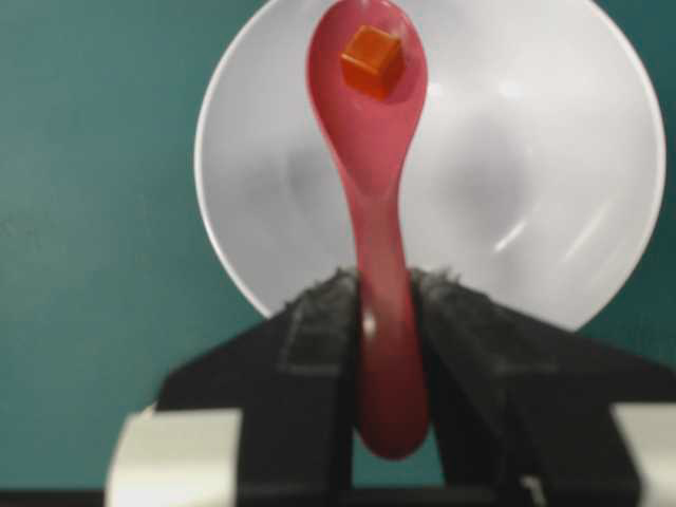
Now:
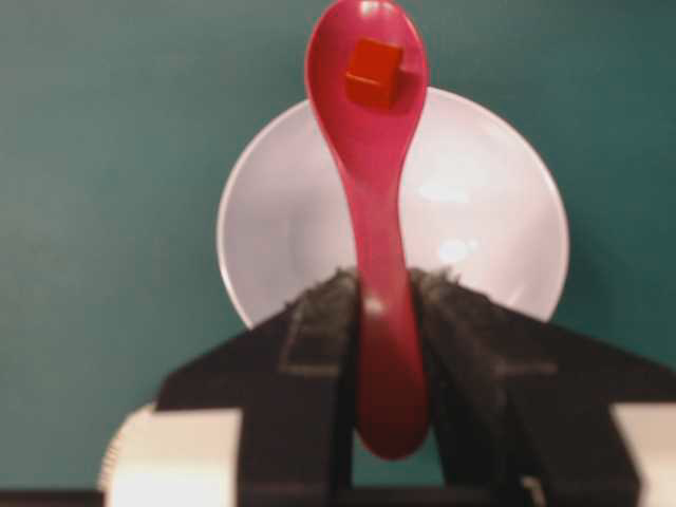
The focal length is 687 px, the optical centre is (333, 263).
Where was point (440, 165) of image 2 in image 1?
[478, 51]
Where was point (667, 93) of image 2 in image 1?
out of view
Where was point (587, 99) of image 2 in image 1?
out of view
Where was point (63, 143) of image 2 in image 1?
[19, 94]
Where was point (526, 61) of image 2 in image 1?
out of view
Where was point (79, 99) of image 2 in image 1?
[30, 38]
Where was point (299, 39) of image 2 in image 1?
out of view
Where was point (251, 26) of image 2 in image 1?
out of view
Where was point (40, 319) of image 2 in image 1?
[20, 310]
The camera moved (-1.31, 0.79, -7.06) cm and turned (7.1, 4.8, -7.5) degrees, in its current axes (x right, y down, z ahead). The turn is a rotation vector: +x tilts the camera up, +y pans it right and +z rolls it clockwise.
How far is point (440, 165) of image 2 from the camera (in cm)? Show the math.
In image 1: (478, 51)
Lens distortion: small
Corrected for the turn = (478, 51) rotated by (-7.1, -4.8, 7.5) degrees = (435, 159)
Parallax in y = 159 − 165 = -6 px, too small to triangulate
Depth by eye ≈ 35.6 cm
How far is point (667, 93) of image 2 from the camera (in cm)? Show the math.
In image 1: out of view, so can't triangulate
Depth by eye ≈ 41.7 cm
